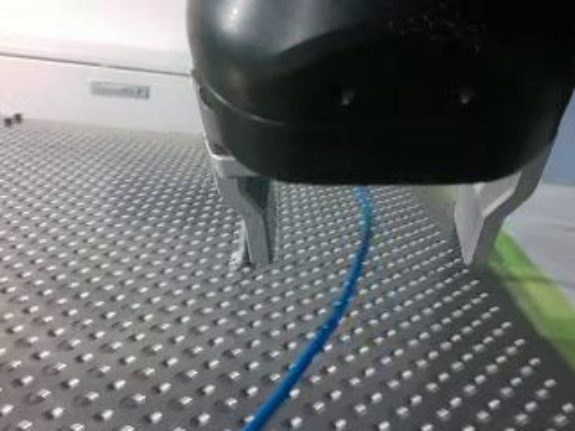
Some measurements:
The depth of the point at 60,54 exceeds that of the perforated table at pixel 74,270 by 82.1cm.
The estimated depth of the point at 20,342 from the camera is 28.0cm.
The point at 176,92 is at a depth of 118.5cm.
